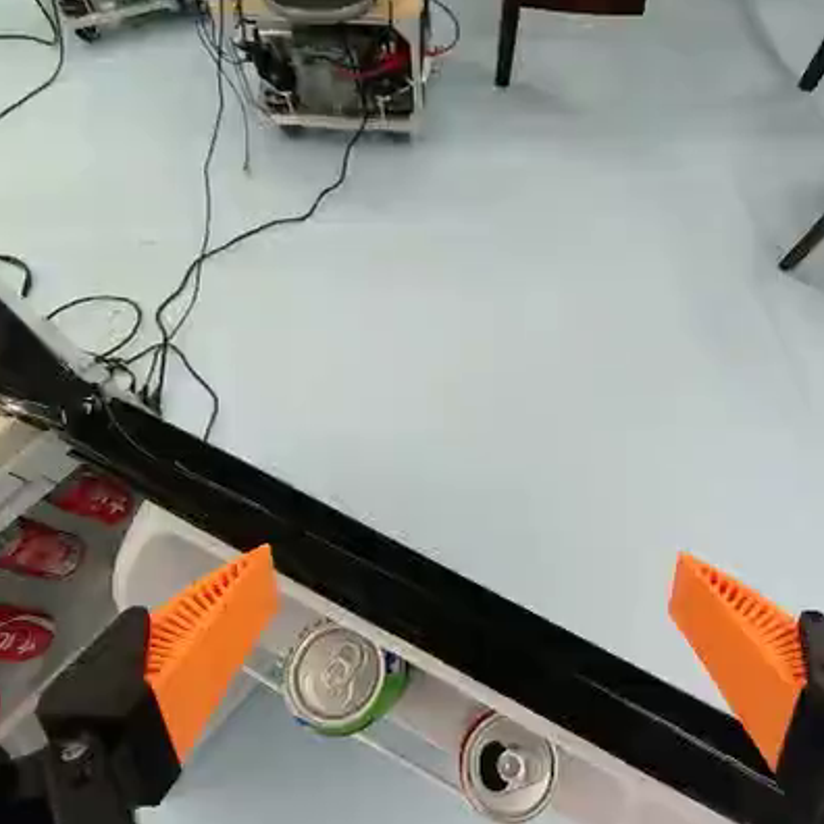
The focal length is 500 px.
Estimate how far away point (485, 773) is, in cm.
27.2
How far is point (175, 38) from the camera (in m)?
1.704
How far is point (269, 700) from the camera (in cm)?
91.7
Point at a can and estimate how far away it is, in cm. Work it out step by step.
Location: (508, 764)
Edges: (461, 747), (550, 796)
Apparent size = sqrt((550 - 461)^2 + (796 - 747)^2) = 102 px
Real size: about 5.4 cm
Distance = focal length * real size / apparent size = 500 * 5.4 / 102 = 26.5 cm
